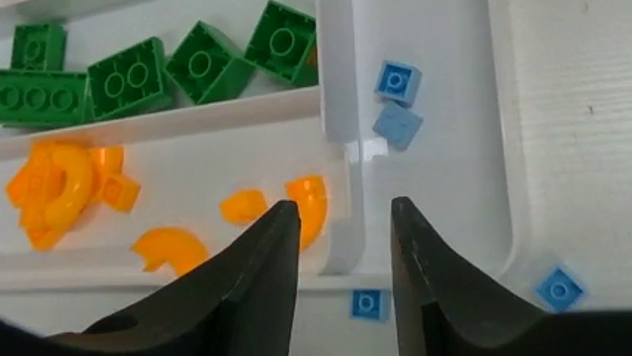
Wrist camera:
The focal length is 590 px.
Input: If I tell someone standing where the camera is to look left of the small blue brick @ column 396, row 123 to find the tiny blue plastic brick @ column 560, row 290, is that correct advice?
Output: no
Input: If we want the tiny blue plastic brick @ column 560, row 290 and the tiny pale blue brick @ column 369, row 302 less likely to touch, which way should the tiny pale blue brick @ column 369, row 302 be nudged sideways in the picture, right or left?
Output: left
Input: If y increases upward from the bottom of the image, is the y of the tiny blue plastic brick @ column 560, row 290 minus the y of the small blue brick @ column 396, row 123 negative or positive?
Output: negative
